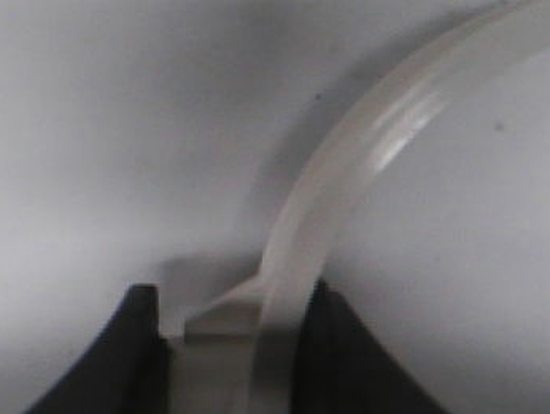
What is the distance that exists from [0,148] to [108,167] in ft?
0.060

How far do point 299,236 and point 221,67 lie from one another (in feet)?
0.108

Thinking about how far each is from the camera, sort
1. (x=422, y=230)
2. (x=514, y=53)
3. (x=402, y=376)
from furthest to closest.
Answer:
(x=422, y=230), (x=514, y=53), (x=402, y=376)

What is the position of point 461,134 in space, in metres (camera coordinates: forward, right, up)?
(0.139, 0.033, 0.013)

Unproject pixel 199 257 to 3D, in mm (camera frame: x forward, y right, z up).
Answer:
(135, -13, -9)

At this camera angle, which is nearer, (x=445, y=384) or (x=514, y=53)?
(x=514, y=53)

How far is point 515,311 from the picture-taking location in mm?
145

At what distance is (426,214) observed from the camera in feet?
0.460

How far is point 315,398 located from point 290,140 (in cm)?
4.5

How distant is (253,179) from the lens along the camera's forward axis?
0.135 metres

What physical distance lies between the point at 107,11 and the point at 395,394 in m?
0.078

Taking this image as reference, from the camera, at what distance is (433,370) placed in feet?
0.473

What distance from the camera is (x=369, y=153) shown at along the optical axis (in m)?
0.121

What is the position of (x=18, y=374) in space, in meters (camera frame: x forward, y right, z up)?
(0.135, -0.044, -0.029)

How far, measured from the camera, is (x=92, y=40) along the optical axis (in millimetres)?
129

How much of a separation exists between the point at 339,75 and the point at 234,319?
4.5 cm

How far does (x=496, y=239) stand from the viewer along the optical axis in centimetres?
14.3

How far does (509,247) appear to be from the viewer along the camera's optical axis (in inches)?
5.65

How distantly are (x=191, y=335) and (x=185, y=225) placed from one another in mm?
21

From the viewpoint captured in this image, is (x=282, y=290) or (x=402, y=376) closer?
(x=402, y=376)

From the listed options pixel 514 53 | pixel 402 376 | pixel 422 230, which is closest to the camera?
pixel 402 376

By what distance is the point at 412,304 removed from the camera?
0.142 m

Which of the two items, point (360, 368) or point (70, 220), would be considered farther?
point (70, 220)
